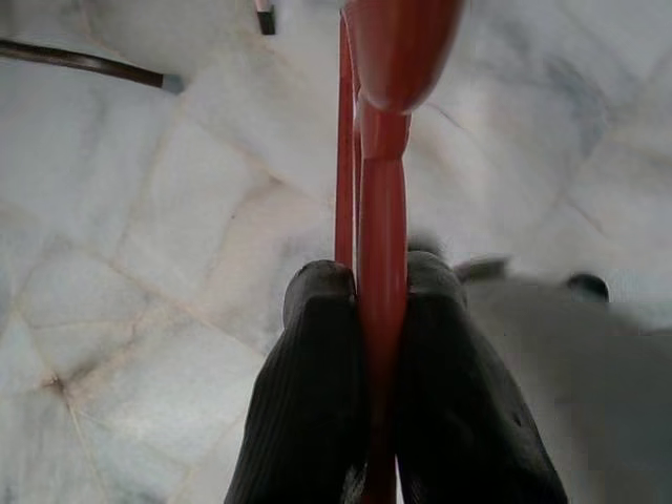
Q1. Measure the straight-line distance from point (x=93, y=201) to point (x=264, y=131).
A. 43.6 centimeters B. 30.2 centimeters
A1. B

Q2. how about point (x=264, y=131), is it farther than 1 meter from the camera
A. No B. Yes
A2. A

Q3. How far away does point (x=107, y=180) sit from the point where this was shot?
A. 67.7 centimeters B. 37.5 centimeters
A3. A

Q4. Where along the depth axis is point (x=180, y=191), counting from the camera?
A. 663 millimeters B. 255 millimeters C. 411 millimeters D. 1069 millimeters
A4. A

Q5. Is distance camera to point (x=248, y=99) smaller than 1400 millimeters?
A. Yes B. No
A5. A

